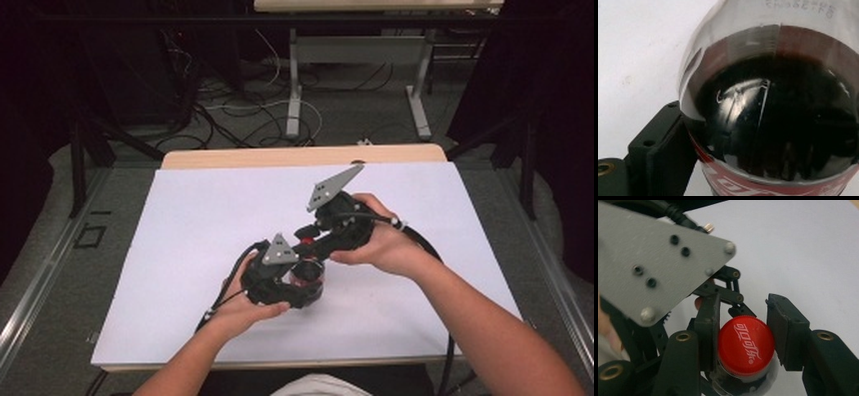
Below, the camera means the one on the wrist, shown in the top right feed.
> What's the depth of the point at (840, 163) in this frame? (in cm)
6.9 cm
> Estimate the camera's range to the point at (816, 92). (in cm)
6.8 cm
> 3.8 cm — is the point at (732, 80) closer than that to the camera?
No
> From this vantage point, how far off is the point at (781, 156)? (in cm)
6.8 cm
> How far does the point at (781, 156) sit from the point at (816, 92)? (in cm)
1.9 cm
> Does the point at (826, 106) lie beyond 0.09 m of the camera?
No
